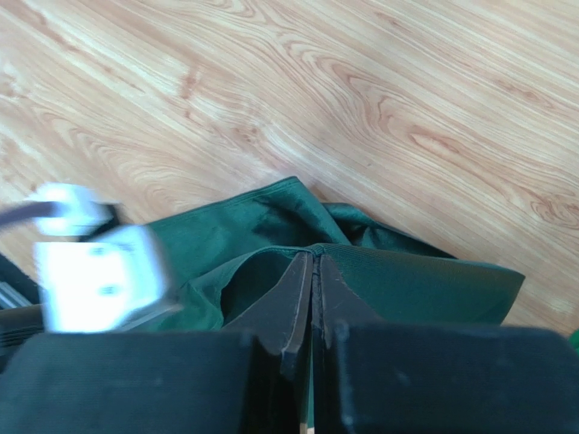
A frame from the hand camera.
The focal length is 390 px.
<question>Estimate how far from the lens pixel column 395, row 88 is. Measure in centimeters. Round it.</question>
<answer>37</answer>
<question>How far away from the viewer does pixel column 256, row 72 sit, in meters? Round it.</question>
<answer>0.41</answer>
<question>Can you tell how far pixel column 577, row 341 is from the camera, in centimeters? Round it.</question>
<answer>32</answer>
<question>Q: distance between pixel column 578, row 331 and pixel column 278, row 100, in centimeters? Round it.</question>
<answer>35</answer>
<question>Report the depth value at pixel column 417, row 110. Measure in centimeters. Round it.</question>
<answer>37</answer>
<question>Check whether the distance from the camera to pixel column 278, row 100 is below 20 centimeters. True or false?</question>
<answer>false</answer>
